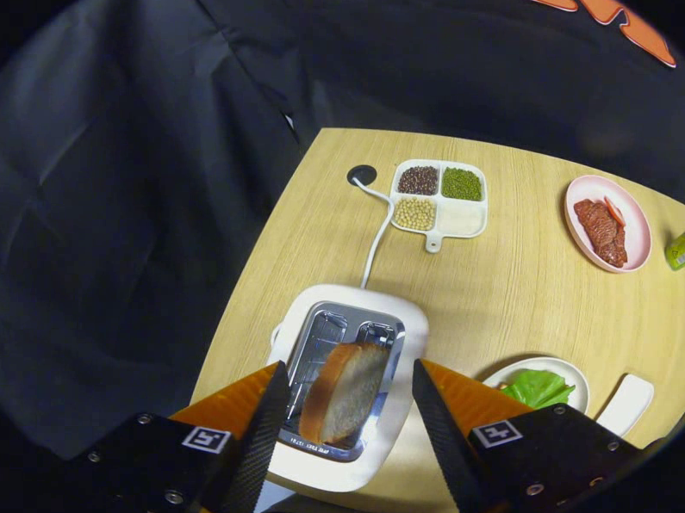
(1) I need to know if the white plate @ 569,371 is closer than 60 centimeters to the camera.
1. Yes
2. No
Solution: 1
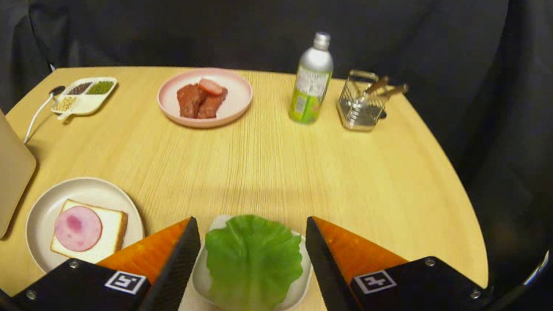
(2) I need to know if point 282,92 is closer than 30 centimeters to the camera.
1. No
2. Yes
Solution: 1
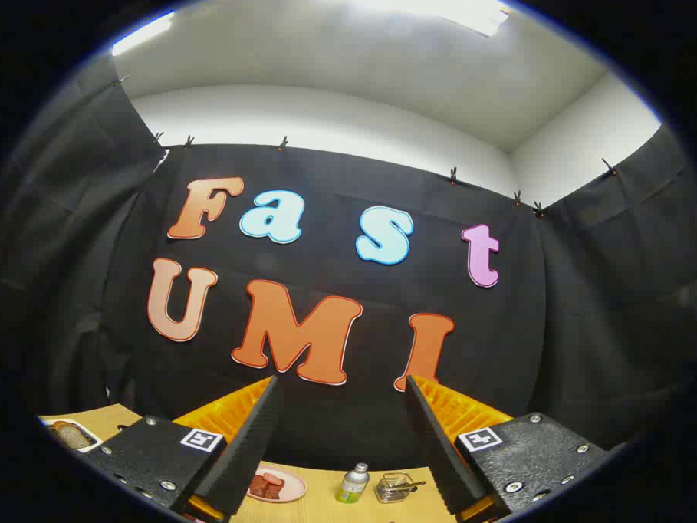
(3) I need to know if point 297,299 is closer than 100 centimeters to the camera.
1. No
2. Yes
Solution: 2
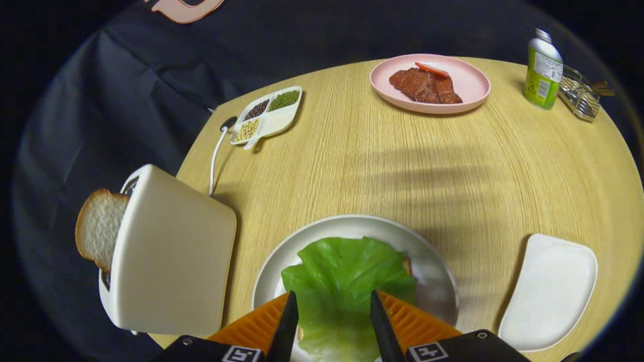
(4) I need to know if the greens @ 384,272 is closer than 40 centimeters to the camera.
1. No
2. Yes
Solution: 2
